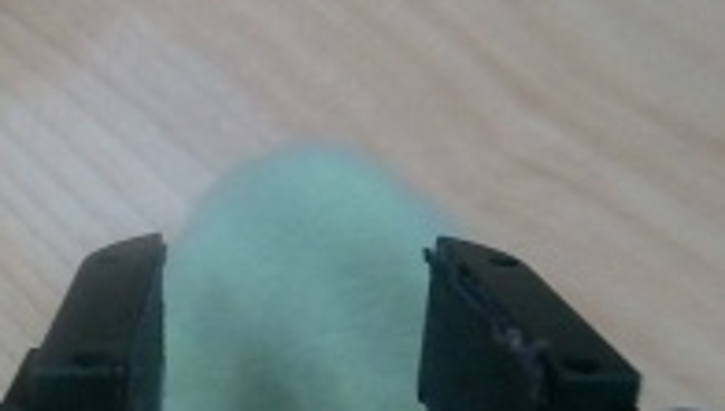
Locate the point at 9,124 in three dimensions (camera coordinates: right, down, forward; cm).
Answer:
(-8.1, -1.9, 17.6)

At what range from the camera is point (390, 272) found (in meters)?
0.154

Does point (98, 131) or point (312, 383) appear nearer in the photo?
point (312, 383)

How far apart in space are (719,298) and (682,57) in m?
0.066

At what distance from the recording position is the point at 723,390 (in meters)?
0.171

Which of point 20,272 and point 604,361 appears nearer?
point 604,361

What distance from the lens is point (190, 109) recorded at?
7.34 inches

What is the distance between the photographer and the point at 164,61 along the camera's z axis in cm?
19.3

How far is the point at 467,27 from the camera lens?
0.213 meters

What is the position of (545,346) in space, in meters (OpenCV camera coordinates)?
(0.017, 0.014, 0.080)

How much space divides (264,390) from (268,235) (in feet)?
0.113

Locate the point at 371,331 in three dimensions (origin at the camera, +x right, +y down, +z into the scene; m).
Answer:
(0.001, 0.022, 0.144)

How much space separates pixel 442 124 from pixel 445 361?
0.104 m

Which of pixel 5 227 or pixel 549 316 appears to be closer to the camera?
pixel 549 316

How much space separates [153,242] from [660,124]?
5.47 inches

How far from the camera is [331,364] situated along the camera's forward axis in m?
0.139

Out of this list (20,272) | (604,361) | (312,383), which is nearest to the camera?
(604,361)

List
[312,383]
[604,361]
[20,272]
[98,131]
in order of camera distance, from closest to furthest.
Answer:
[604,361], [312,383], [20,272], [98,131]

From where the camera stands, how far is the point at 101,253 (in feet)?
0.331

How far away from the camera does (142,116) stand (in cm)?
18.3

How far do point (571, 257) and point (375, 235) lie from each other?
47mm

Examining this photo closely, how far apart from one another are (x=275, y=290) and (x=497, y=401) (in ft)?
0.232

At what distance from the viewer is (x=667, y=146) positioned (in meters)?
0.202
